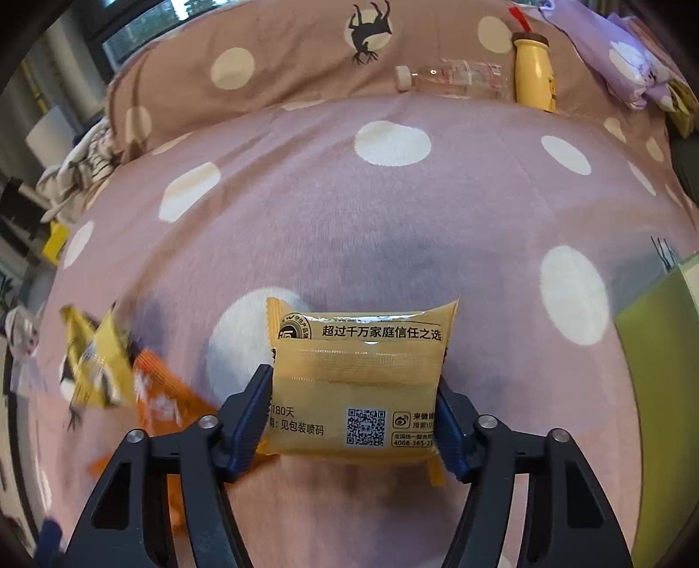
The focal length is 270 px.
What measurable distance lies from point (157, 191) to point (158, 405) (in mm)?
237

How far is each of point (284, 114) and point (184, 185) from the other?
5.45 inches

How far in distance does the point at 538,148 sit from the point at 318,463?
1.060 feet

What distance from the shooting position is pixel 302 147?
0.21 metres

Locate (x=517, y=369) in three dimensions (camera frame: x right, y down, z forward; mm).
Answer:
(87, 36, 116)

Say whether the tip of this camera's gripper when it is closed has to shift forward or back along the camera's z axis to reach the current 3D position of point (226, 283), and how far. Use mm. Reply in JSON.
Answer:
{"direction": "forward", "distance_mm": 28}

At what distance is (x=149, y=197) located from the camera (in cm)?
21.3

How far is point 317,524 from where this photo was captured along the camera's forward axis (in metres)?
0.10

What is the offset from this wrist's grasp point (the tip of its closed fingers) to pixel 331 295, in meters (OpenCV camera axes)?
(-0.010, -0.039, 0.017)

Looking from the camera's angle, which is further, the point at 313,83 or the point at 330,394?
the point at 313,83

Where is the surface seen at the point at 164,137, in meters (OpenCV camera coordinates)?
(-0.297, -0.262, 0.304)

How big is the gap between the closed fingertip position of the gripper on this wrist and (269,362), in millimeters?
42

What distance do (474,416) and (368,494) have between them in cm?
6.4

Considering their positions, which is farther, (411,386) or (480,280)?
(480,280)

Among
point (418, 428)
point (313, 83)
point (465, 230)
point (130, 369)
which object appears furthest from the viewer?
point (313, 83)

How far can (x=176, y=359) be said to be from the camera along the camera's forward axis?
13.9 cm

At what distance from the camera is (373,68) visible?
10.59 inches

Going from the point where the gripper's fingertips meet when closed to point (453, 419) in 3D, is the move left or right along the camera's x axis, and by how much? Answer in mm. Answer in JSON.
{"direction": "right", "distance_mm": 33}

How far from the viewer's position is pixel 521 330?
0.406 feet

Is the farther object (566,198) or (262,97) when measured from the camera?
(262,97)

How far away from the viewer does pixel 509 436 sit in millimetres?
65

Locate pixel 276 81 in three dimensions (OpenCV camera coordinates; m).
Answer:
(-0.101, -0.305, 0.277)

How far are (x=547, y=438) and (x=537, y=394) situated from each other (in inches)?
2.26

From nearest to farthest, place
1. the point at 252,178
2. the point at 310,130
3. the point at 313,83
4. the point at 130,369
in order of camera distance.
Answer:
the point at 130,369, the point at 252,178, the point at 310,130, the point at 313,83

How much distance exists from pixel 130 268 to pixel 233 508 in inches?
7.68

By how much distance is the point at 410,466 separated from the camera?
0.10 meters

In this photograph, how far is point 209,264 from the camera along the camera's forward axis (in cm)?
16.5
